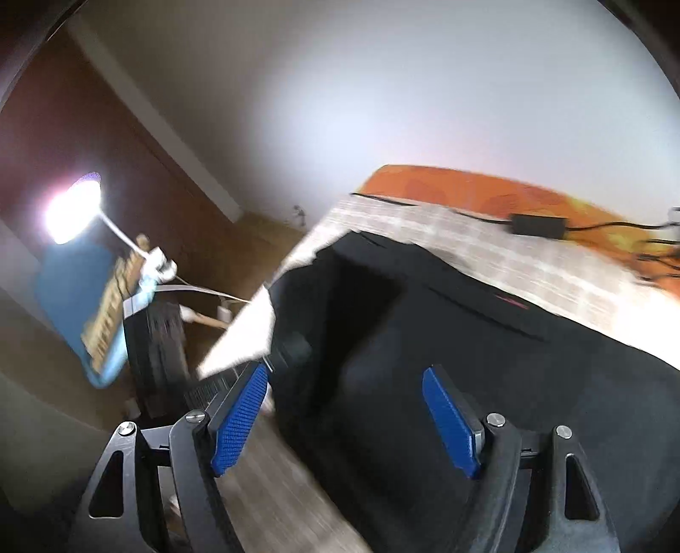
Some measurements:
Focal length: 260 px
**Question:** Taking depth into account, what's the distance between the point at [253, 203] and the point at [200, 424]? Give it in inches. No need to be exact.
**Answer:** 46

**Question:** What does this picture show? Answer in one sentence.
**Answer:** A gripper with blue pads is held over a dark piece of clothing spread on a pale checked surface, with a bright lamp off to the left.

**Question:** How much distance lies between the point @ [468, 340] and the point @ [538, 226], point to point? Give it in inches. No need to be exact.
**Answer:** 6

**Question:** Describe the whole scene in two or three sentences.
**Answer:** A dark garment lies across a pale checked surface, with orange patterned material and black cables along the far edge by a pale wall. On the left, a bright lamp shines near a blue object and a dark brown panel. Black gripper fingers with ridged blue pads reach in from the bottom of the view.

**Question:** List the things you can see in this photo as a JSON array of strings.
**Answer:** ["dark garment", "pale checked cloth", "orange patterned material", "black cables", "black box-shaped piece on a cable", "lit lamp", "white cable", "blue object behind the lamp", "gripper fingers with blue pads", "pale wall", "brown door-like panel"]

